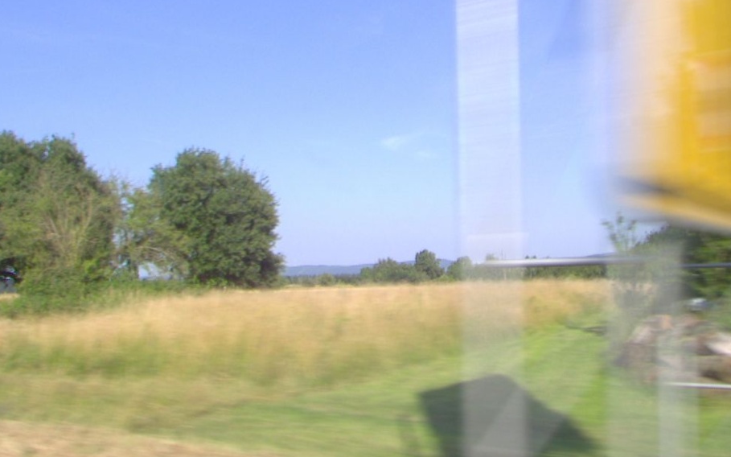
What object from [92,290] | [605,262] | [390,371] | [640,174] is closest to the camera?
[640,174]

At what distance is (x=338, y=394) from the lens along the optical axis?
1156 cm

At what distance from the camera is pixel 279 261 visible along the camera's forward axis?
171 ft

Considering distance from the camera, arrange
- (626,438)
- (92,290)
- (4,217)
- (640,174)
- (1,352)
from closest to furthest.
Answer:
1. (640,174)
2. (626,438)
3. (1,352)
4. (92,290)
5. (4,217)

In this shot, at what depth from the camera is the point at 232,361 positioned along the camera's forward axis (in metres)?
12.7

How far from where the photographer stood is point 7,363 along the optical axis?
1539cm

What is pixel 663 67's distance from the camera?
2.31 m

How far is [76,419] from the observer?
994 cm

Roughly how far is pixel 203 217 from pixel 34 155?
14.8 m

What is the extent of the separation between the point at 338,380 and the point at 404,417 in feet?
8.85

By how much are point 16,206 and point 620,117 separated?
144ft

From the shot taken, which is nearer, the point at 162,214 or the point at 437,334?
the point at 437,334

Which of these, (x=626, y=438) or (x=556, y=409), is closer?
(x=626, y=438)

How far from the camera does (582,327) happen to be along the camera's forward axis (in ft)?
91.9

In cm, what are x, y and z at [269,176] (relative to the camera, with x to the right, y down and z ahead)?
(-622, -321, 5253)

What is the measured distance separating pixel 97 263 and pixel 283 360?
32.3 m

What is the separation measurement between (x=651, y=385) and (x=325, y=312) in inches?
248

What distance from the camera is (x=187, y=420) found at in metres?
9.74

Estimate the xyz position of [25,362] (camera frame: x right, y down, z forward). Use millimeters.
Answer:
(-6516, 2491, 15298)

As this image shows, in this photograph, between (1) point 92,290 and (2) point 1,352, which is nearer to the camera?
(2) point 1,352

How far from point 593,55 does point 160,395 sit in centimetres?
899

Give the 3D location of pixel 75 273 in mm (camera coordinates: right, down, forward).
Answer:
(-14670, 2279, 40561)

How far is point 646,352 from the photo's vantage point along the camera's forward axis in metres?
12.8
